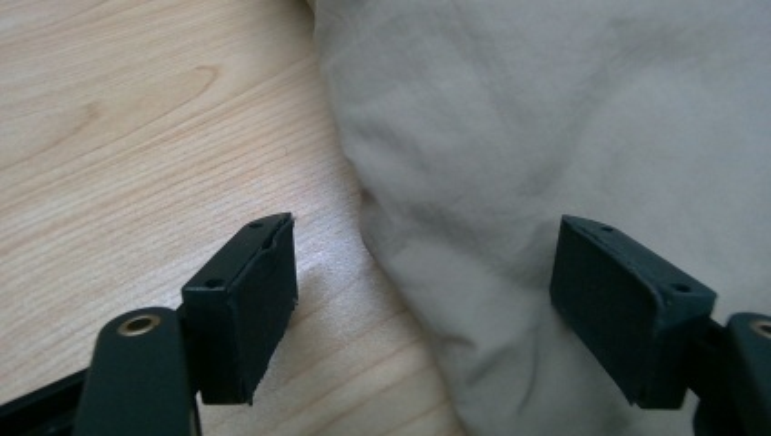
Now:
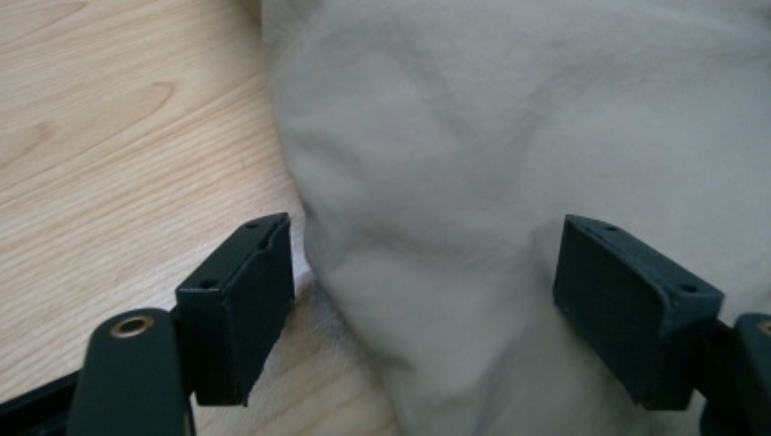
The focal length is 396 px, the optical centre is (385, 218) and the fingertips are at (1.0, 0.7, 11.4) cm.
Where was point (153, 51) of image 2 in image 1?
[197, 35]
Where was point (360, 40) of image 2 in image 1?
[419, 25]
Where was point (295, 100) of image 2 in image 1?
[353, 87]
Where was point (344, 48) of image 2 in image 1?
[402, 33]
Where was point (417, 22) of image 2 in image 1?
[476, 3]
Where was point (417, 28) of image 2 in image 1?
[476, 9]
